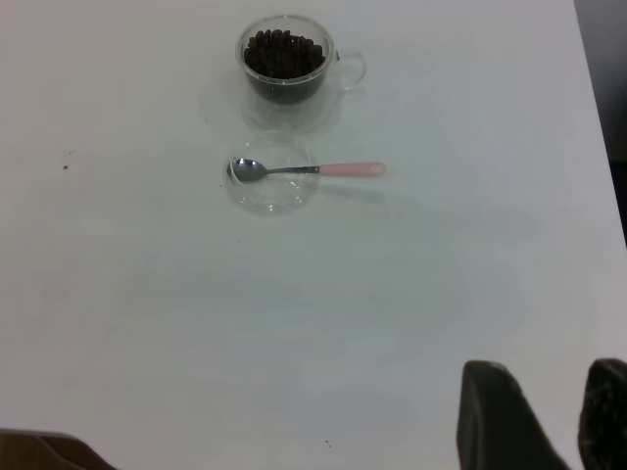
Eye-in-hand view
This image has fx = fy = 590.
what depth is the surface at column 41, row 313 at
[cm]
49.9 centimetres
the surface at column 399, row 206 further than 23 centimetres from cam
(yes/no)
yes
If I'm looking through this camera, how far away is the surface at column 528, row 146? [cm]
57.6 centimetres
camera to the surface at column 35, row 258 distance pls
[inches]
20.7 inches
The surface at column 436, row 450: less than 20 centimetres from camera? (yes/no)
no
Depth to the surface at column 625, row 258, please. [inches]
20.3 inches
